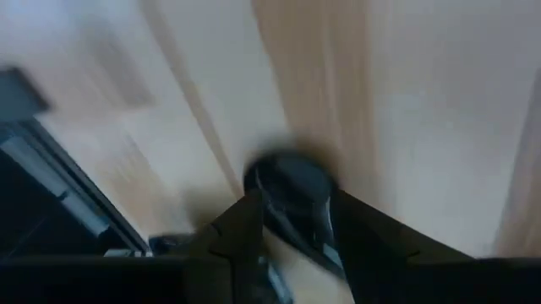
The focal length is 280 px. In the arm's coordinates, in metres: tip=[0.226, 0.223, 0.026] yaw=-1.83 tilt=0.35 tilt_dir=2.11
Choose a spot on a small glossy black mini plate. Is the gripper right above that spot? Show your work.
Small glossy black mini plate: pixel (291, 201)
Spot straight below the gripper: (304, 170)
Error right in the image ≈ -0.003 m
Error up in the image ≈ -0.015 m
Image right, in the arm's axes = (cos(yaw), sin(yaw)) = (cos(-1.83), sin(-1.83)) = (-0.256, -0.967)
Image up, in the arm's axes = (-sin(yaw), cos(yaw)) = (0.967, -0.256)
Move = error right * image right + error up * image up = -0.003 * (-0.256, -0.967) + (-0.015) * (0.967, -0.256) = (-0.014, 0.007) m
Target = tip + move = (0.226, 0.223) + (-0.014, 0.007) = (0.212, 0.230) m
Distance to move = sqrt((-0.014)^2 + 0.007^2) = 0.016 m
Lined up (within 0.02 m)? 0.016 < 0.02, so yes
